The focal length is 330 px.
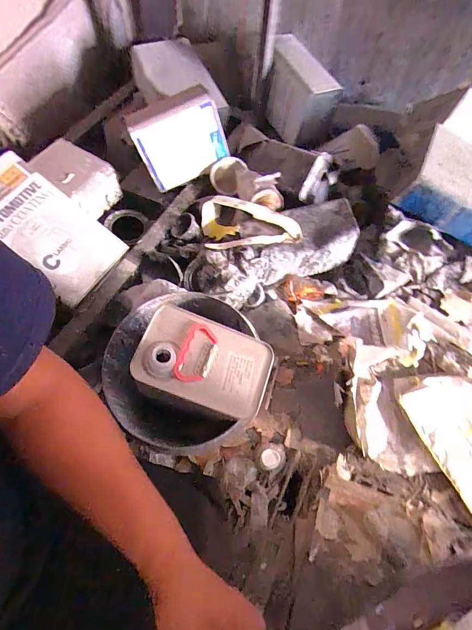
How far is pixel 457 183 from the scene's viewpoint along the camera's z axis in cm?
73.9

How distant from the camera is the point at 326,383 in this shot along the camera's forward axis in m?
0.771

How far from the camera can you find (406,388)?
77.9 cm

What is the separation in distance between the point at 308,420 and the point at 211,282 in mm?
385

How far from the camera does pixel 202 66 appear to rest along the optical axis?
102.1 centimetres

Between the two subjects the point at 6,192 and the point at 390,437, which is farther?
the point at 390,437

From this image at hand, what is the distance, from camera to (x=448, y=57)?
784 mm

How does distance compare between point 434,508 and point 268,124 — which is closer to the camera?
point 434,508

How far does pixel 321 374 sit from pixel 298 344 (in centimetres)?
8.8

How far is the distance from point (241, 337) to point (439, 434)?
1.935ft

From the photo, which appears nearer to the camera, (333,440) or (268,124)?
(333,440)

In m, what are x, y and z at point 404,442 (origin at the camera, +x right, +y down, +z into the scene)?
(0.380, 0.288, 0.738)

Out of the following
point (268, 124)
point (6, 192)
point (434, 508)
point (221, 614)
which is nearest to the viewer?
point (221, 614)

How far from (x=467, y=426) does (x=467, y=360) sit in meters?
0.162

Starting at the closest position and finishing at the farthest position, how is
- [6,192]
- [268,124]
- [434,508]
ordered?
[6,192], [434,508], [268,124]

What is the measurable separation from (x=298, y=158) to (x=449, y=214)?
1.182 feet

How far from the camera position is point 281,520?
671 millimetres

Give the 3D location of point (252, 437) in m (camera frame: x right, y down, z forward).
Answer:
(0.037, 0.270, 0.721)

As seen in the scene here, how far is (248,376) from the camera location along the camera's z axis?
450 mm

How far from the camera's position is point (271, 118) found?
1018 mm

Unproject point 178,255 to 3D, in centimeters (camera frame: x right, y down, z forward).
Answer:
(-13.3, -13.7, 75.8)

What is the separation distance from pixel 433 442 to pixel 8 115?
1.316 metres

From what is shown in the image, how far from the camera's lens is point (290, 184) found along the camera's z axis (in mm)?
761
